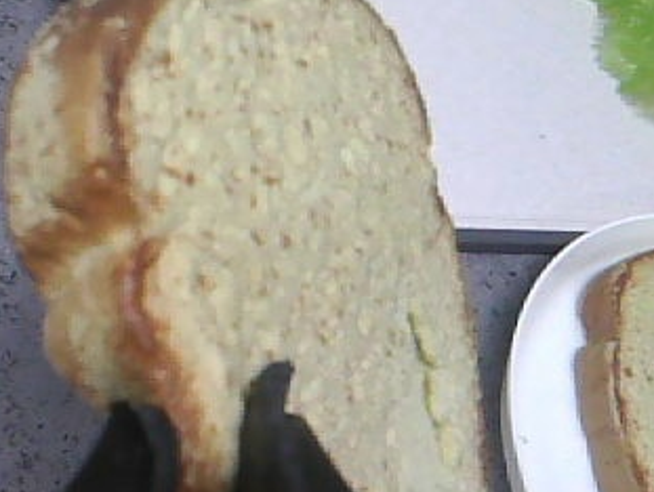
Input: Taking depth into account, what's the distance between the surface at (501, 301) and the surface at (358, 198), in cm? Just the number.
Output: 21.0
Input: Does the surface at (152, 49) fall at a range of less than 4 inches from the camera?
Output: no
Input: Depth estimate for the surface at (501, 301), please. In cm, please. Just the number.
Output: 35.8
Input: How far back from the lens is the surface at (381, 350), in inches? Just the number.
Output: 6.1
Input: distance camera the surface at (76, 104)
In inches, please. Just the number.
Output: 4.7
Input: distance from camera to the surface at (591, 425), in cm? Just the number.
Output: 33.6
